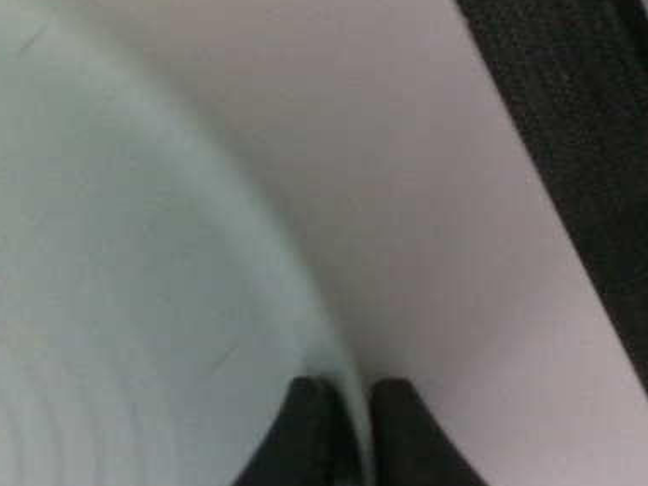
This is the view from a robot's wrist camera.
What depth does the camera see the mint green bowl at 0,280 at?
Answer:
4.8 inches
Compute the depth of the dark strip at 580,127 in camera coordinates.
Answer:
29.5 inches
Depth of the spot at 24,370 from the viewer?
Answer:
5.0 inches
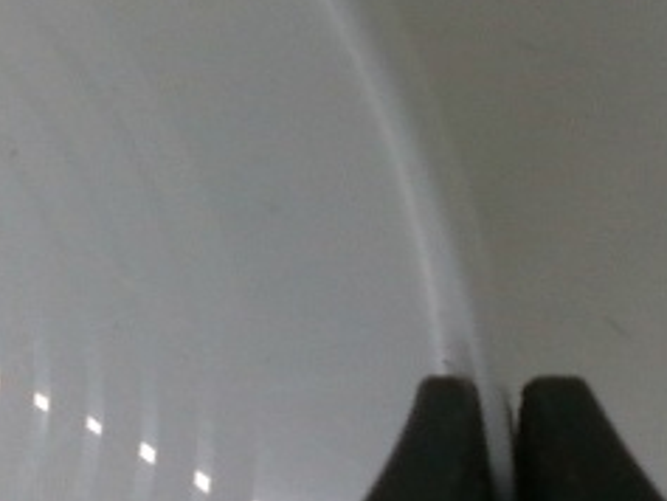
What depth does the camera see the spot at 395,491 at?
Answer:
3.8 inches
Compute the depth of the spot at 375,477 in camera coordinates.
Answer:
3.8 inches
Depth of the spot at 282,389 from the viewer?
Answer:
6.6 inches
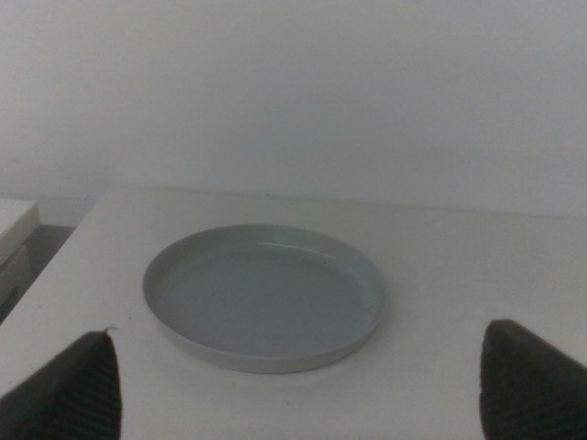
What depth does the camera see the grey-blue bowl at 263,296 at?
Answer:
18.2 inches
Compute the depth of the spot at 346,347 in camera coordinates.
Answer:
15.4 inches
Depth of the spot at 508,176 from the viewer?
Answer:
24.6 inches
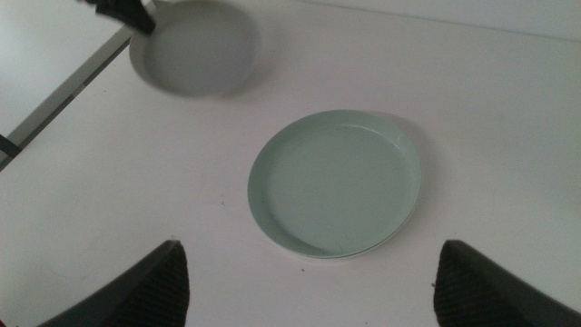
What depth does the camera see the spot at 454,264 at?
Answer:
4.2 inches
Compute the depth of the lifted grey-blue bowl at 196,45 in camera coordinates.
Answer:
23.8 inches
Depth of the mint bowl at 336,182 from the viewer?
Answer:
17.8 inches
